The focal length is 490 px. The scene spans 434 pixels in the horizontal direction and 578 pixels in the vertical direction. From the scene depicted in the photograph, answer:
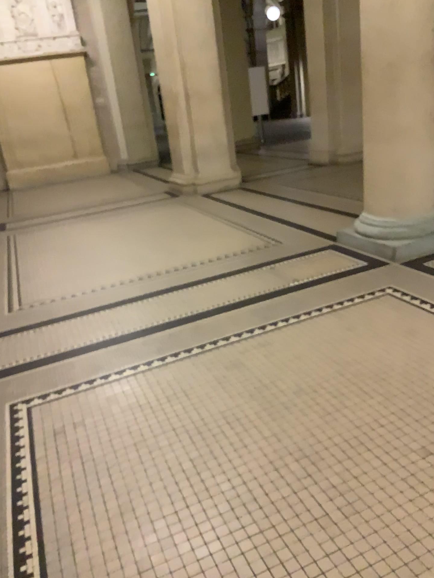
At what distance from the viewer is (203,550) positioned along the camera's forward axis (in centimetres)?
154

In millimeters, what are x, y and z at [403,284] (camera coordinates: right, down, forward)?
(1234, -27, 3229)

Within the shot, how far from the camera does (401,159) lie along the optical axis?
358 cm

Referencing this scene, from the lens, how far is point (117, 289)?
3915 mm

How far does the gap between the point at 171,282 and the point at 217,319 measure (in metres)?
0.87

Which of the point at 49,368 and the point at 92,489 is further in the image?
the point at 49,368

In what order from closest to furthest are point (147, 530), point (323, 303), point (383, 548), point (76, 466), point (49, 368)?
point (383, 548) → point (147, 530) → point (76, 466) → point (49, 368) → point (323, 303)

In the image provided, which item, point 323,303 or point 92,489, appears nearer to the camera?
point 92,489

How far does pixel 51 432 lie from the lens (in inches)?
87.2

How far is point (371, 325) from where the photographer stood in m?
2.77

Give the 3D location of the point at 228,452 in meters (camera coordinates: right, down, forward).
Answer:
(0.05, 0.65, 1.94)

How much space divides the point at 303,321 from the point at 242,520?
150 centimetres

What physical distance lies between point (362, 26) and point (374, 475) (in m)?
3.03

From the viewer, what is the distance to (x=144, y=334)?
3073mm

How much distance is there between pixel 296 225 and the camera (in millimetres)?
4908

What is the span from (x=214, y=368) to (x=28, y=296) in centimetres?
213

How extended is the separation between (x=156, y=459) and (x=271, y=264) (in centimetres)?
230

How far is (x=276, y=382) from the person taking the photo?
93.3 inches

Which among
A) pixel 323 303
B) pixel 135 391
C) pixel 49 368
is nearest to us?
pixel 135 391

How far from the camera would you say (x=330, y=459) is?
72.1 inches

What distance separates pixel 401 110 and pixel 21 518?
337 centimetres

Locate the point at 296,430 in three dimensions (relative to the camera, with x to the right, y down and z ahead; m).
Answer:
(0.33, 0.58, 2.02)

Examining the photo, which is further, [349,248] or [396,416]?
[349,248]
